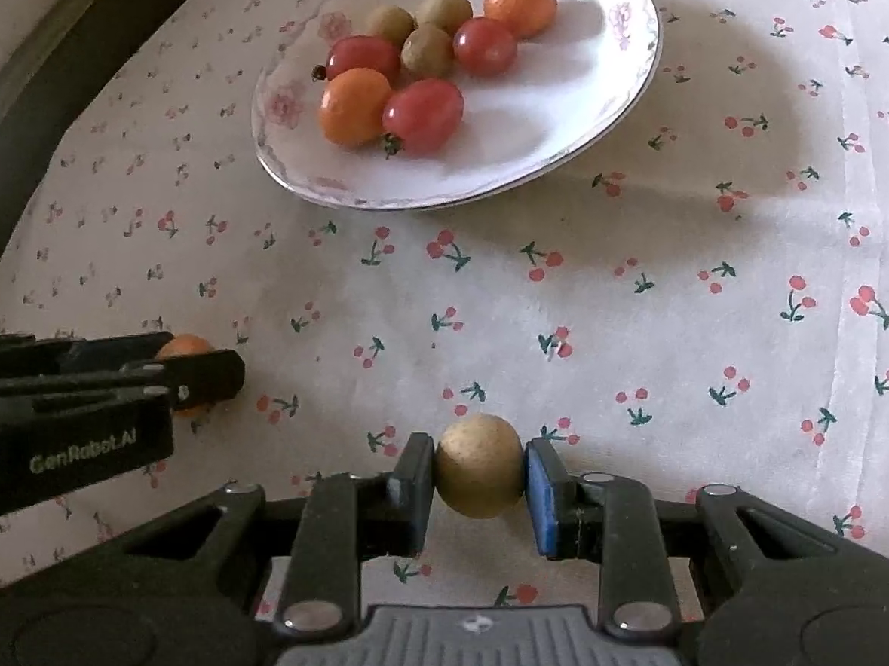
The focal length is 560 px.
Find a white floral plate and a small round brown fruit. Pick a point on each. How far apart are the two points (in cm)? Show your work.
White floral plate: at (574, 79), depth ≈ 22.8 cm
Small round brown fruit: at (477, 460), depth ≈ 13.4 cm
Offset across the image ≈ 14.6 cm
Depth offset = 22.8 - 13.4 = 9.4 cm
Total distance = √(offset across the image² + depth offset²) = √(14.6² + 9.4²) = 17.4 cm
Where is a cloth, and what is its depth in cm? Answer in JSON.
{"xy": [795, 283], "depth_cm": 17.7}
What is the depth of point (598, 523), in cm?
9.3
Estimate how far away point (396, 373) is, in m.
0.201
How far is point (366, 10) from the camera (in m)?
0.269
